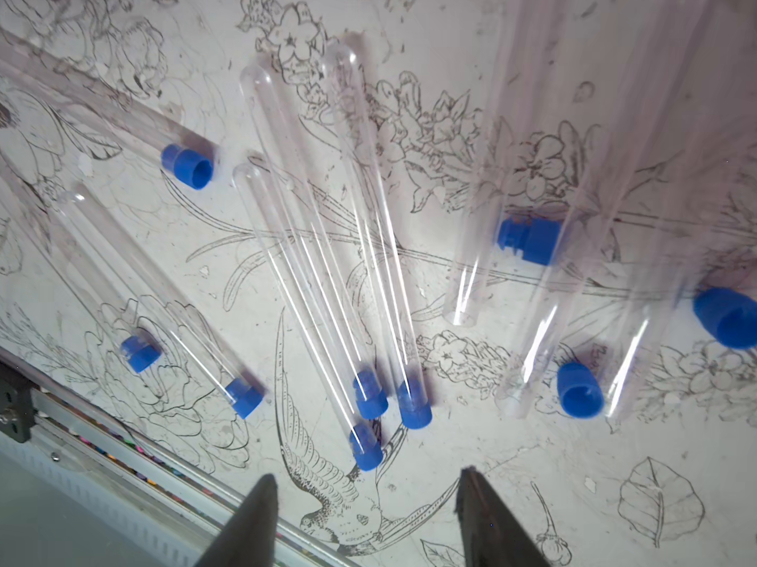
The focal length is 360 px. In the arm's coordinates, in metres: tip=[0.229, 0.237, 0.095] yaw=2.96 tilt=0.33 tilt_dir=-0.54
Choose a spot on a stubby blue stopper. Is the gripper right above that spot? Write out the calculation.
Stubby blue stopper: at (579, 392)
Where the gripper would land: (428, 340)
Gap right in the image ≈ 0.064 m
Gap up in the image ≈ -0.003 m
Image right, in the arm's axes = (cos(yaw), sin(yaw)) = (cos(2.96), sin(2.96)) = (-0.984, 0.181)
Image up, in the arm's axes = (-sin(yaw), cos(yaw)) = (-0.181, -0.984)
Move = gap right × image right + gap up × image up = 0.064 × (-0.984, 0.181) + (-0.003) × (-0.181, -0.984) = (-0.062, 0.015) m
Goal = tip + move = (0.229, 0.237) + (-0.062, 0.015) = (0.167, 0.252) m
Length of the move = √((-0.062)² + 0.015²) = 0.064 m
Lined up (within 0.02 m)? 0.064 ≥ 0.02, so no
